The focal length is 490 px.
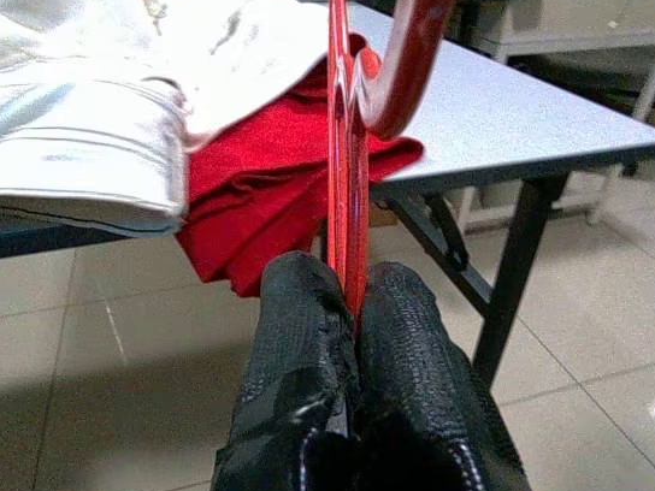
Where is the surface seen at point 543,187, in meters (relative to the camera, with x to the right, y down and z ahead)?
(0.194, -0.053, 0.445)

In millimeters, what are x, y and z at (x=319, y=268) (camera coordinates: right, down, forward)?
(-1, 4, 81)

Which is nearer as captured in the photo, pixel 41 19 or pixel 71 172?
pixel 71 172

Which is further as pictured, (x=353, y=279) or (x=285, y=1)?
(x=285, y=1)

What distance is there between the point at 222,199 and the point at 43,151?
0.318 ft

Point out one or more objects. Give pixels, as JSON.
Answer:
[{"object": "red wire hanger", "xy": [338, 130]}]

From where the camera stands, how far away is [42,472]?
0.85 meters

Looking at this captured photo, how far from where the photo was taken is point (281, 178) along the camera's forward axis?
0.30 metres

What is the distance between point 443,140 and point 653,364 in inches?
38.18

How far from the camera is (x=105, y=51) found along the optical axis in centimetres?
38.9

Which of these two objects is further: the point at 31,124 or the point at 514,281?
the point at 514,281

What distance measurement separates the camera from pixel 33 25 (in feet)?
1.28

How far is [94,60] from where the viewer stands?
14.95 inches

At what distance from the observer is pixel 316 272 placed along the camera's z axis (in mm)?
79

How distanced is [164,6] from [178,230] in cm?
27.1

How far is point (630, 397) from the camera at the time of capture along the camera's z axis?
100.3 cm

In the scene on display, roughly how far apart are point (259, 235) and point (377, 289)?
21.6 cm

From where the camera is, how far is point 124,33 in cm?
39.1
